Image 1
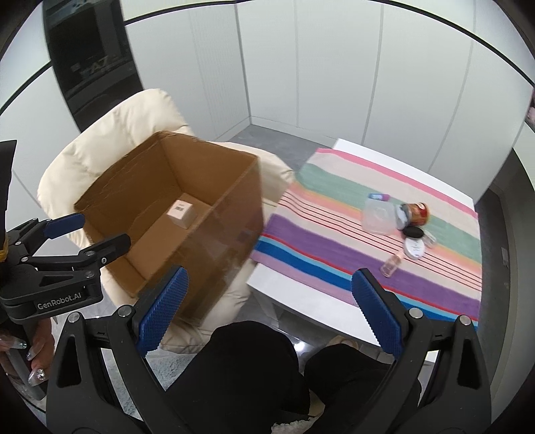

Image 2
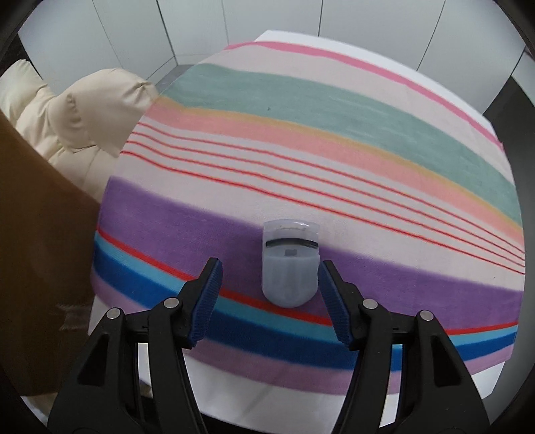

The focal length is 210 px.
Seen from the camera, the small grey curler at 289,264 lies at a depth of 129 millimeters.
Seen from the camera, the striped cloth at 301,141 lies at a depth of 178 millimeters.
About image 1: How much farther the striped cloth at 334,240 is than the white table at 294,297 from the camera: 64 millimeters.
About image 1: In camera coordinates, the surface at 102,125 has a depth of 404 millimeters.
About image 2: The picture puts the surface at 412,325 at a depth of 62 millimeters.
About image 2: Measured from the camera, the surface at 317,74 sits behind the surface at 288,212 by 68 millimeters.
